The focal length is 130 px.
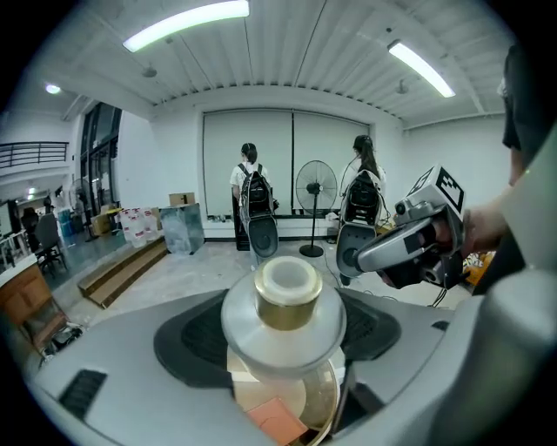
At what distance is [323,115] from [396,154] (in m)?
1.995

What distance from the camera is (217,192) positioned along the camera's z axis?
253.3 centimetres

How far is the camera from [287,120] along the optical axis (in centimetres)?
226.1

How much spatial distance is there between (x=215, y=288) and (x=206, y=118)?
3116mm

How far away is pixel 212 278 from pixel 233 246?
0.966m

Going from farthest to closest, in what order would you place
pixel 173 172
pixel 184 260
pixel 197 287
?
pixel 173 172 > pixel 184 260 > pixel 197 287

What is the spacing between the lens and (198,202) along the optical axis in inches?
92.17

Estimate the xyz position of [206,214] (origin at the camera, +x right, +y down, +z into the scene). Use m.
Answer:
(-1.579, -0.200, 2.603)

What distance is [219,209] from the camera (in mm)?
2626

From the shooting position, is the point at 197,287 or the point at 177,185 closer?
the point at 197,287

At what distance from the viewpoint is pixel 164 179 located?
2.142 metres

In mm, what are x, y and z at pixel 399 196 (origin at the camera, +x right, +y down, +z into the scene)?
(2973, -698, 2645)

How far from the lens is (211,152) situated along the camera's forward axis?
7.561 feet

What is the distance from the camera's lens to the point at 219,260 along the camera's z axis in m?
1.957

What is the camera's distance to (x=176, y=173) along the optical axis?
2.146m

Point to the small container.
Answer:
(283, 303)

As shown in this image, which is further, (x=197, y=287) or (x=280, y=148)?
(x=280, y=148)

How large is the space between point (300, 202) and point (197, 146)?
2225mm
